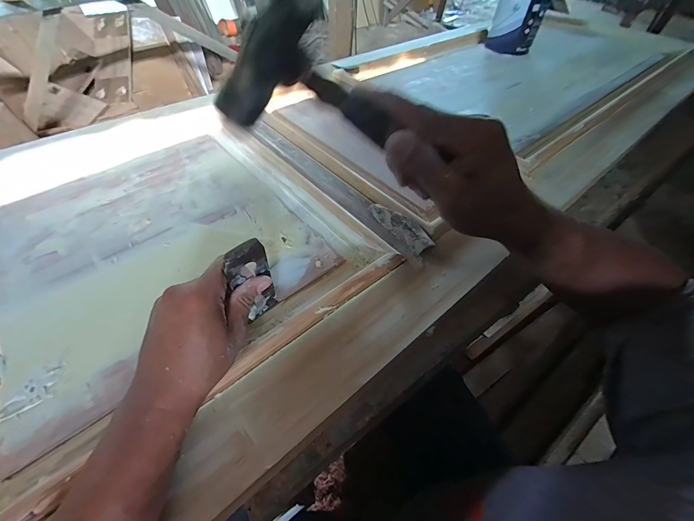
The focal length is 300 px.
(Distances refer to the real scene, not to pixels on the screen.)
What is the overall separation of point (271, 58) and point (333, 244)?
1.042ft

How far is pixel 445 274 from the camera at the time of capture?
15.84 inches

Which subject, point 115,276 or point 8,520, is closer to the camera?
point 8,520

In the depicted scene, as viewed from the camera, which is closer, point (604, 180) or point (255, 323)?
point (255, 323)

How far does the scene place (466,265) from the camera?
40.3cm

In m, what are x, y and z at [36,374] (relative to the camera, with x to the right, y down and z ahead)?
(-0.330, 0.121, 0.321)

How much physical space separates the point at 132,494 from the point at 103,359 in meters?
0.189

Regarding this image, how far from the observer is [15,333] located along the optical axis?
34.8cm

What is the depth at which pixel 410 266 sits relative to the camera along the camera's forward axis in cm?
41.6

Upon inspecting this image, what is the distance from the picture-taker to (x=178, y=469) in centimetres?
26.1

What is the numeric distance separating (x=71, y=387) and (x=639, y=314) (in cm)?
58.9

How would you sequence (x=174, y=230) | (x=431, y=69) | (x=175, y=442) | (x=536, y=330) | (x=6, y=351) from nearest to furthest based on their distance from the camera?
1. (x=175, y=442)
2. (x=6, y=351)
3. (x=174, y=230)
4. (x=431, y=69)
5. (x=536, y=330)

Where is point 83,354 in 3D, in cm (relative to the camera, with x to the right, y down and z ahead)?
(-29.4, 10.5, 33.7)

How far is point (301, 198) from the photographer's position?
1.705 feet

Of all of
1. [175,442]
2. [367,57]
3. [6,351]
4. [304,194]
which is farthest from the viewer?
[367,57]

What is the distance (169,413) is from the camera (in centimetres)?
22.6

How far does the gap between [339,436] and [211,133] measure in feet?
2.093

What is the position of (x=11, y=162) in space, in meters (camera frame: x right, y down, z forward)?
(-0.607, -0.178, 0.547)

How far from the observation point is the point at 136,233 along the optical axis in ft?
1.493

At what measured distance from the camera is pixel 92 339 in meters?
0.347

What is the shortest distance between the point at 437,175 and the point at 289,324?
219 mm

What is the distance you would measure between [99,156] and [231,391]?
1.939 ft
